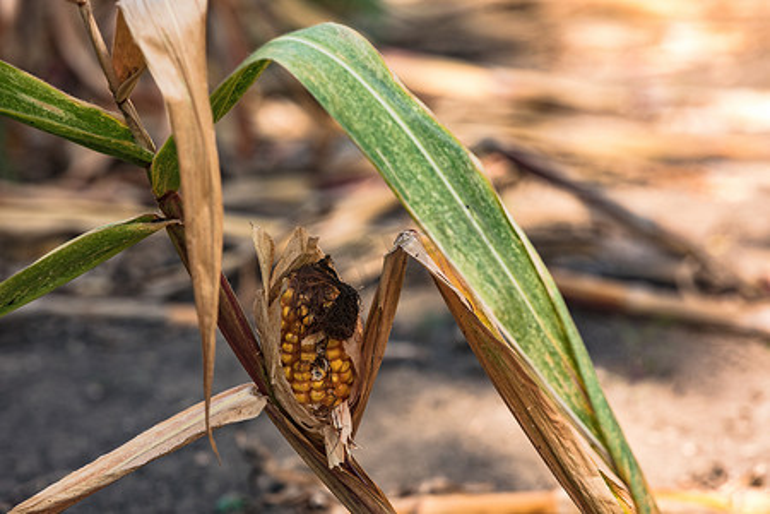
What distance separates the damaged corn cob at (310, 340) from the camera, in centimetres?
64.3 centimetres
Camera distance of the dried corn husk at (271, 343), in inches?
25.1 inches
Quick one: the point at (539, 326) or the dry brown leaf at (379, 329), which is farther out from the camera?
The dry brown leaf at (379, 329)
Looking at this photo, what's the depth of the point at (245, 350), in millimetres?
643 millimetres
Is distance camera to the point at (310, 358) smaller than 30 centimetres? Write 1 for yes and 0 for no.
0
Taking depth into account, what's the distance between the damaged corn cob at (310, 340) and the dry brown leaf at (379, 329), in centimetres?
3.5 centimetres
